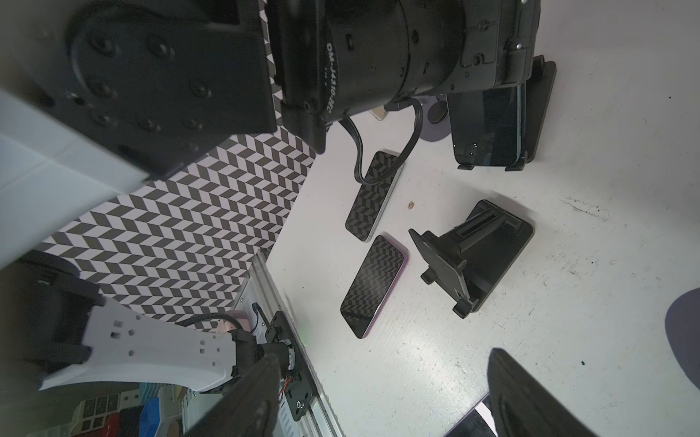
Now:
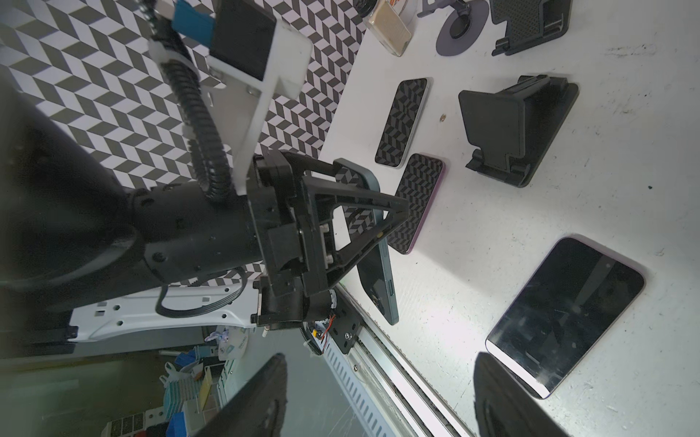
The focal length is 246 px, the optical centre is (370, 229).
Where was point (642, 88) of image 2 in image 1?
[590, 253]
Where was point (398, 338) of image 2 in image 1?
[344, 422]
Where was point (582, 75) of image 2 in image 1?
[539, 215]
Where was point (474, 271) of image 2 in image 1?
[418, 382]
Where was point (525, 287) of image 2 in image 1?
[461, 419]
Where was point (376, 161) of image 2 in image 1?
[346, 226]
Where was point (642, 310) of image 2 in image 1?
out of view
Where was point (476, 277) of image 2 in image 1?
[420, 388]
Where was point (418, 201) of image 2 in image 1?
[378, 287]
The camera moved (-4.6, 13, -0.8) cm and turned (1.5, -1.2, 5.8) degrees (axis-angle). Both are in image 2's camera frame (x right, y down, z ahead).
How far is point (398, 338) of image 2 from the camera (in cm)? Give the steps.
Match in image 1: (344, 422)
Lens distortion: small, but non-square pixels can throw off triangulation
Estimated depth ≈ 37.0 cm
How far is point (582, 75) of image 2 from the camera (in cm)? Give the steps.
Match in image 1: (539, 215)
Lens distortion: small, but non-square pixels can throw off triangulation
Estimated depth ≈ 26.2 cm
